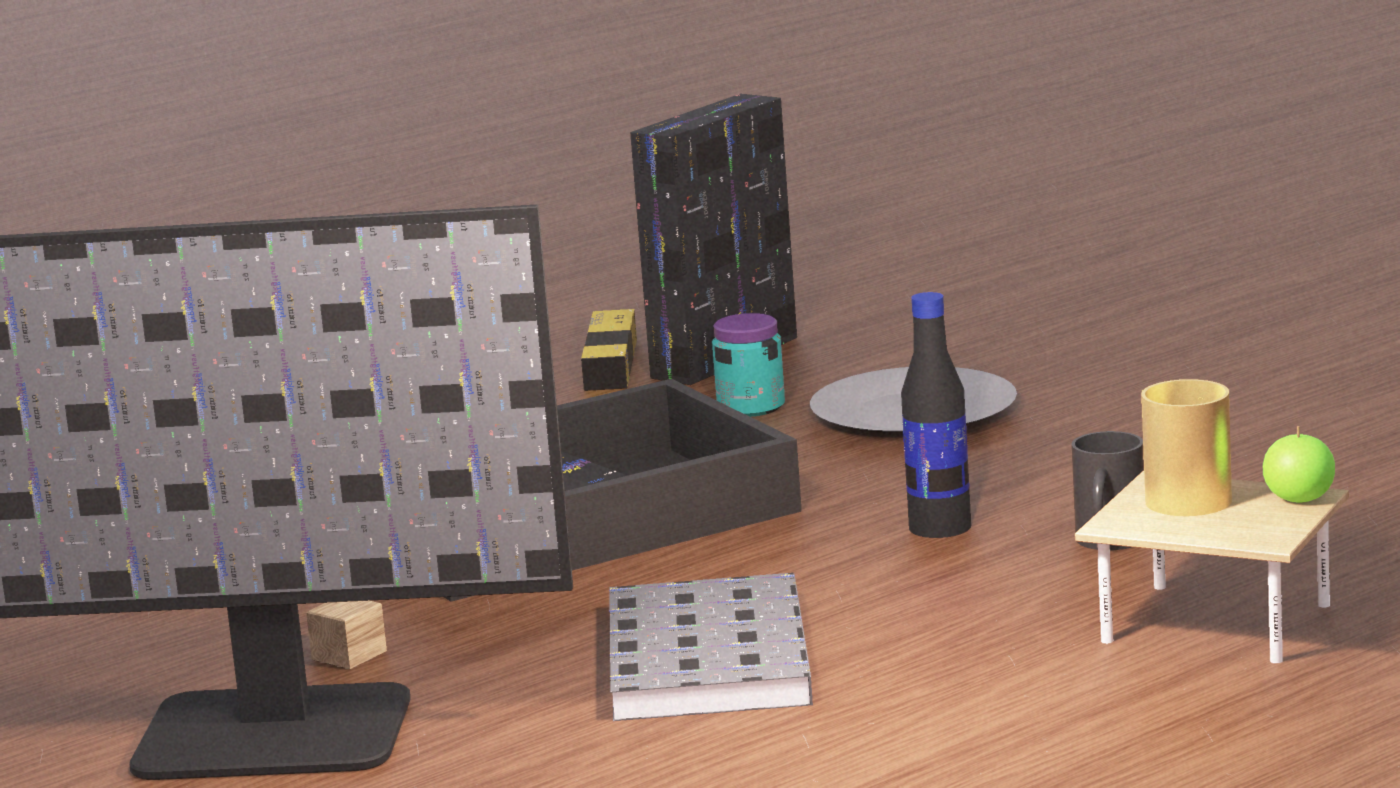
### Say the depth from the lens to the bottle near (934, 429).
3.14 m

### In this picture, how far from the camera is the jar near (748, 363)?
3.55 m

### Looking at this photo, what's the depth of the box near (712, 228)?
3.69 m

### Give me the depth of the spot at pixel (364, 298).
2.71 m

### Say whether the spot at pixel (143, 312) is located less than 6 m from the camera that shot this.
yep

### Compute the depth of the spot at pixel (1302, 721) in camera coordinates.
2.71 m

